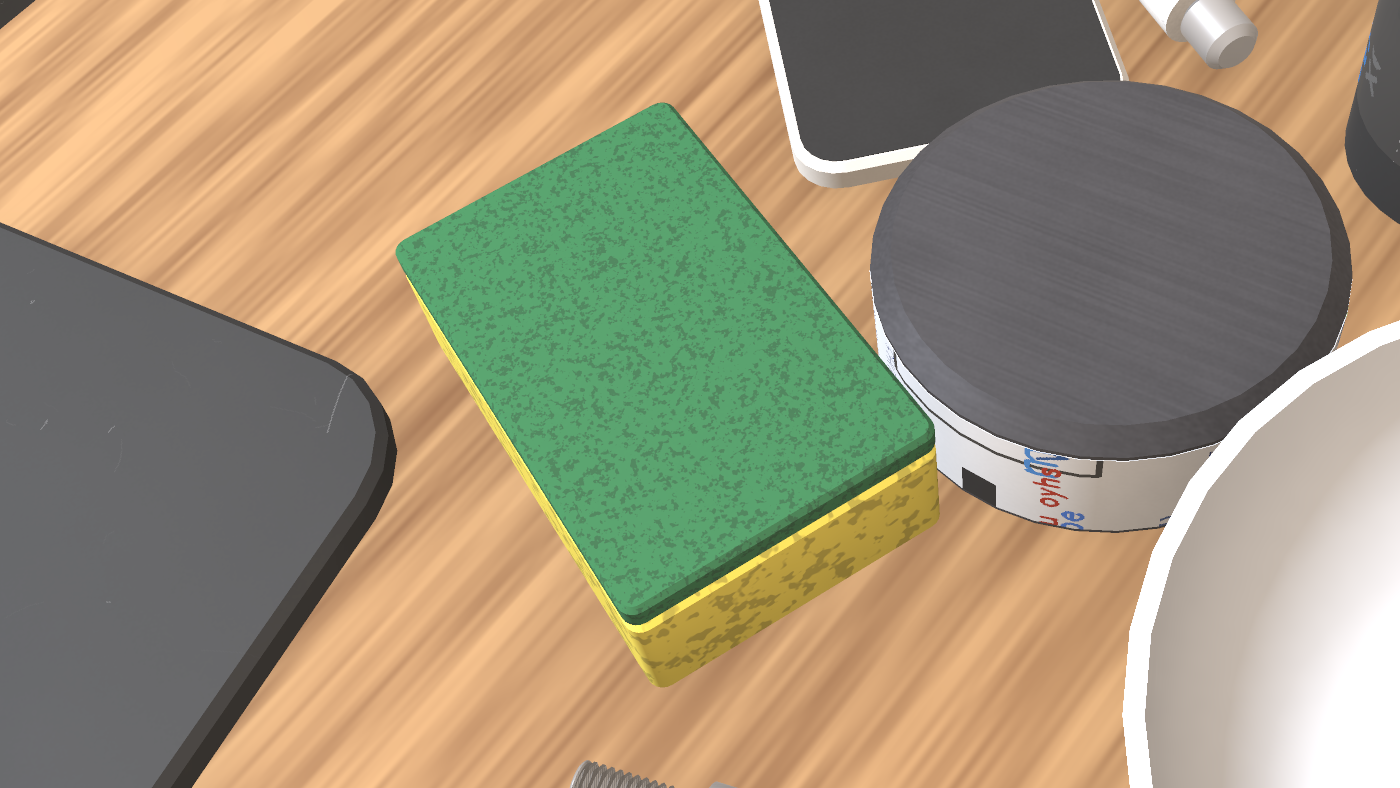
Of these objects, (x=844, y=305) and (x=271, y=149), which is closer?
(x=844, y=305)

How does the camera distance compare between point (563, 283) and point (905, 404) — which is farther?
point (563, 283)

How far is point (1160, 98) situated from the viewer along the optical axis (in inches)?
12.57

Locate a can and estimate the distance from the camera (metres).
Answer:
[1102,293], 0.298 metres

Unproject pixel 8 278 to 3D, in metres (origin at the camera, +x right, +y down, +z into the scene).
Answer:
(-0.152, -0.025, 0.372)

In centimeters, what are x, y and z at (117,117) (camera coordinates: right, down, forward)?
(-14.1, -6.7, 40.8)

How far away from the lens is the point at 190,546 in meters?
0.327

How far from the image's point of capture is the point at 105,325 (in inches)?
14.19

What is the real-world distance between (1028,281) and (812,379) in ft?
0.140

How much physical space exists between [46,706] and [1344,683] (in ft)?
0.756

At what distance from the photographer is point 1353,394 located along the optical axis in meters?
0.268

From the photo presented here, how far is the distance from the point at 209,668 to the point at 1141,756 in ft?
0.560

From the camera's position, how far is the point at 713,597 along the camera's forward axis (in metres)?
0.290

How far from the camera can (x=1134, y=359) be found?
0.950 feet

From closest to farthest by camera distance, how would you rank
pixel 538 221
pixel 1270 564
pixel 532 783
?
pixel 1270 564 < pixel 532 783 < pixel 538 221

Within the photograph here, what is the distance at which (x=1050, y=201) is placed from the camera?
0.310m

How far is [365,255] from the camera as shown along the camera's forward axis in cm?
37.3

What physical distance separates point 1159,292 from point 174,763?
0.194 m
